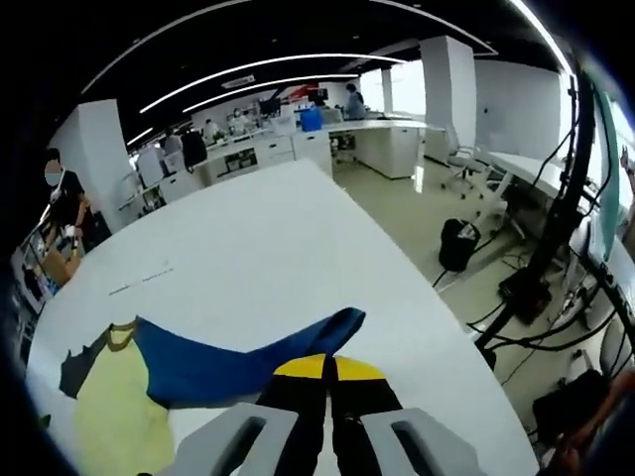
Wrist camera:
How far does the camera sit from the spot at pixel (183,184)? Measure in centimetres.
177.0 centimetres.
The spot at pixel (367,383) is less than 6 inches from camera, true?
Yes.
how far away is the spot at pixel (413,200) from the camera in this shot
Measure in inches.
80.1 inches.
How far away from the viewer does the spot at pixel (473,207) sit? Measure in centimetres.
184.3 centimetres.
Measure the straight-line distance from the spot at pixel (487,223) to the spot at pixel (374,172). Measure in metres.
1.700 metres.
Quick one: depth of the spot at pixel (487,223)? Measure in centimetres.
158.4 centimetres.
